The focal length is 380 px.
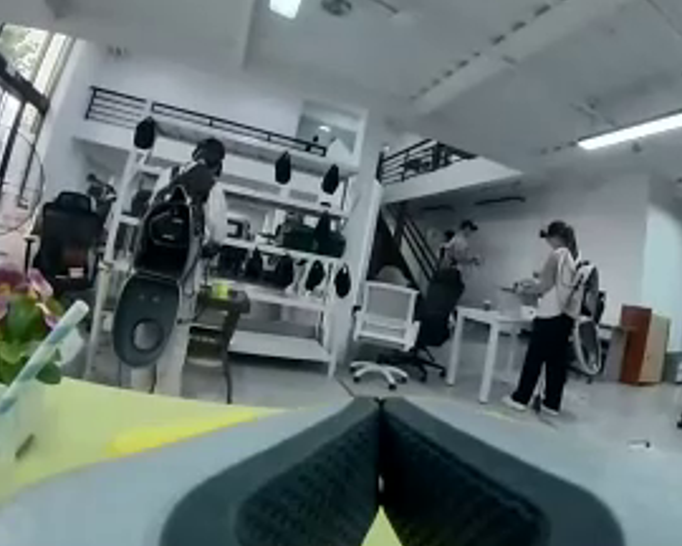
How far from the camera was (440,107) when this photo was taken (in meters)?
3.74

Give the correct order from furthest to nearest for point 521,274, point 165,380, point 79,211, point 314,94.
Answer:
1. point 521,274
2. point 314,94
3. point 79,211
4. point 165,380

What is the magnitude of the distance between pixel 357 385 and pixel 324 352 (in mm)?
520

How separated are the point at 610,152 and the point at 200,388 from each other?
4.91 m

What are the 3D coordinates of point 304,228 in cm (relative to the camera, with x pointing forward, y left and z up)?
(320.7, 31.4, 37.1)

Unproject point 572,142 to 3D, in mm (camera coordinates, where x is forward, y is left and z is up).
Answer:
(3844, -2742, 1485)

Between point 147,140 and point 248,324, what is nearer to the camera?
point 147,140

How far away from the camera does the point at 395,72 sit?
3265mm

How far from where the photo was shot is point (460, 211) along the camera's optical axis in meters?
5.70

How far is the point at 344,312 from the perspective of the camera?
363.8 cm

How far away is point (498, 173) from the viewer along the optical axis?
188.54 inches

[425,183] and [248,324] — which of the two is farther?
[425,183]

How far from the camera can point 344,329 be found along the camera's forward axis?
3670 mm

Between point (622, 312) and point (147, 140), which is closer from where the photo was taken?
point (147, 140)

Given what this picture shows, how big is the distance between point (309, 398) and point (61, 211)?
2.57m

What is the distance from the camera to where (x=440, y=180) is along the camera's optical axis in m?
5.36

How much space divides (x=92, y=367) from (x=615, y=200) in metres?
5.87

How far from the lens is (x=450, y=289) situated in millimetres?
3700

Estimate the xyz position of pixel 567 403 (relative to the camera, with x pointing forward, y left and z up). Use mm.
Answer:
(3176, -2063, -1277)

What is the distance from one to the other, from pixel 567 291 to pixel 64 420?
3.21 metres

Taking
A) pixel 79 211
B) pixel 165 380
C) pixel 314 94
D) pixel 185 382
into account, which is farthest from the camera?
pixel 314 94

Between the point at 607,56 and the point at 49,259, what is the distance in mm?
4753

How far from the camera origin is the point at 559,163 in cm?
442.6
